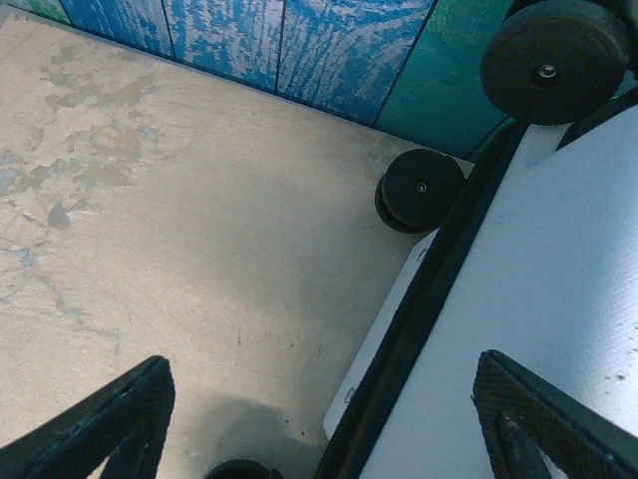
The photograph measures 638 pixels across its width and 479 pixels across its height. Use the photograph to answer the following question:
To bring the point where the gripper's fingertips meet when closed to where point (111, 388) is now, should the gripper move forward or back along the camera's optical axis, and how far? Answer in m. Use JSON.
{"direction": "back", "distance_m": 0.022}

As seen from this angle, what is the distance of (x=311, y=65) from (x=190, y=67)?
117mm

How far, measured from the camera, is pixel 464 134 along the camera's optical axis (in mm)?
341

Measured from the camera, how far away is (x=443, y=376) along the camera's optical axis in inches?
6.22

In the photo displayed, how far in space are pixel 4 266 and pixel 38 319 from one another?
0.149ft

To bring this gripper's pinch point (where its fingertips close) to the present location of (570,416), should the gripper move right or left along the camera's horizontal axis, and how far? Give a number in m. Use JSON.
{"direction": "right", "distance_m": 0.039}

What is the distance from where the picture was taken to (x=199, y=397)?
0.265 meters

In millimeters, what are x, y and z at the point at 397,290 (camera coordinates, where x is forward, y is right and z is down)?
(286, 56, 37)

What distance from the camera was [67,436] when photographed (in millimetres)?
59

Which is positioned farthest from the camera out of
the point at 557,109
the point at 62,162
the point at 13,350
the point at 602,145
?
the point at 62,162

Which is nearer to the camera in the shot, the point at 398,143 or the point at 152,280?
the point at 152,280

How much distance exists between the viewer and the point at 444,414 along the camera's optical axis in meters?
0.145

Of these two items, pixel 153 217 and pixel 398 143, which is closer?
pixel 153 217

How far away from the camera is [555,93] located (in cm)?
16.4

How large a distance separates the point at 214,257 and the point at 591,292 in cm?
23.9

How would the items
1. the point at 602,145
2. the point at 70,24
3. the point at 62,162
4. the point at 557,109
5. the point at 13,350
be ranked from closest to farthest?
the point at 602,145 → the point at 557,109 → the point at 13,350 → the point at 62,162 → the point at 70,24

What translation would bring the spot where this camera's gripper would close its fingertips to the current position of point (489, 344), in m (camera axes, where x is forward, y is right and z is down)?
(0.045, 0.061, 0.005)

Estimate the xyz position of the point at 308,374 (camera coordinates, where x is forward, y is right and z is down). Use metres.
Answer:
(0.280, -0.009, 0.097)

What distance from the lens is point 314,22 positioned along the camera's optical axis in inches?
10.89

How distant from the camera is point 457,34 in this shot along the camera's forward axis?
257 millimetres

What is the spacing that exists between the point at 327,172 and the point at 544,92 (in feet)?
0.599

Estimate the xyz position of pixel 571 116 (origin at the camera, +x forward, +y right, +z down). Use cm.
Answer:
(16.7, 10.9, -5.4)

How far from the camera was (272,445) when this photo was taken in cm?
26.4

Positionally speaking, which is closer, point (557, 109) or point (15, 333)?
point (557, 109)

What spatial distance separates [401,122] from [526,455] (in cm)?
30.8

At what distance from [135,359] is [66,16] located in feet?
0.965

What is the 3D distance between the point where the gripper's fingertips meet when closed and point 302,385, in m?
0.195
